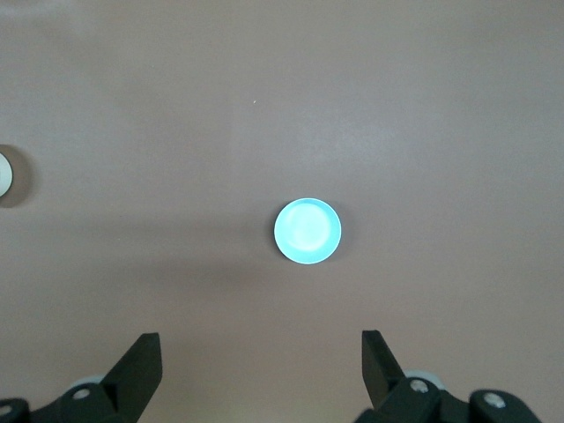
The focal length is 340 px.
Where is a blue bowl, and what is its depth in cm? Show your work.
Position in the image: (307, 232)
Opposite edges: (273, 231), (341, 231)
Size in pixels = 341 − 273 = 68 px
Actual size ≈ 12.5 cm
Depth = focal length × actual size / size in pixels = 340 × 12.5 / 68 = 62.5 cm
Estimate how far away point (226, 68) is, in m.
0.623
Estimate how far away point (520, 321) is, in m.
0.682
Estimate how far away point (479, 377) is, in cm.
69.7
